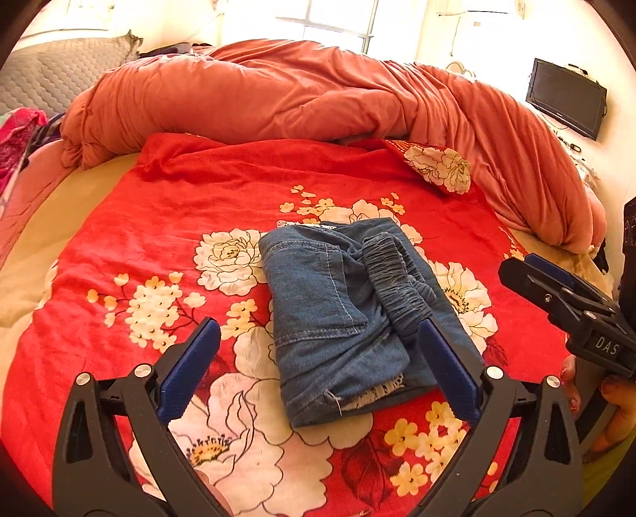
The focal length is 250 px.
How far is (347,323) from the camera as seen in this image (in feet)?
0.576

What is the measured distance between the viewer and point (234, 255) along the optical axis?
27.8cm

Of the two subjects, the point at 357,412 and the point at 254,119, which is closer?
the point at 357,412

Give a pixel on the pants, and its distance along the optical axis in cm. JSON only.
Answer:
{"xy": [350, 314], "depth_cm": 18.5}

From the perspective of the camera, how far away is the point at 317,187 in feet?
1.379

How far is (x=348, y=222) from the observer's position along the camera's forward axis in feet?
1.169

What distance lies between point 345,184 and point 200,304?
33.0 centimetres

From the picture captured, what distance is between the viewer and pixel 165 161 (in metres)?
0.380

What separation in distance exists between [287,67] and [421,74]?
379 mm

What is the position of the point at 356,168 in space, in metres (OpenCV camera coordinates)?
(0.080, -0.173, 0.472)

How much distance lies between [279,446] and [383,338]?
0.369ft

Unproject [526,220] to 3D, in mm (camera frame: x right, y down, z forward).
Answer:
(552, -89, 466)

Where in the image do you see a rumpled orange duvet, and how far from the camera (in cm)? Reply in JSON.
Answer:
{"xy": [318, 92], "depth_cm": 46.8}

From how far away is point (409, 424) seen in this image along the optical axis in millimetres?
151

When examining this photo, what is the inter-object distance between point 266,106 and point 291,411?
0.514 m

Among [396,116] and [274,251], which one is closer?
[274,251]

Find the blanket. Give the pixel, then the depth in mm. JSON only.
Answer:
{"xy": [159, 207], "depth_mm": 319}

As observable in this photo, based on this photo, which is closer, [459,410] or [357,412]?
[459,410]

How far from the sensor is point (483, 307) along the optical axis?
0.264 meters

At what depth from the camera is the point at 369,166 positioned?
47.5cm

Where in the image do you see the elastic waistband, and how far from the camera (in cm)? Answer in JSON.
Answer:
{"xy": [398, 286], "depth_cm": 20.0}
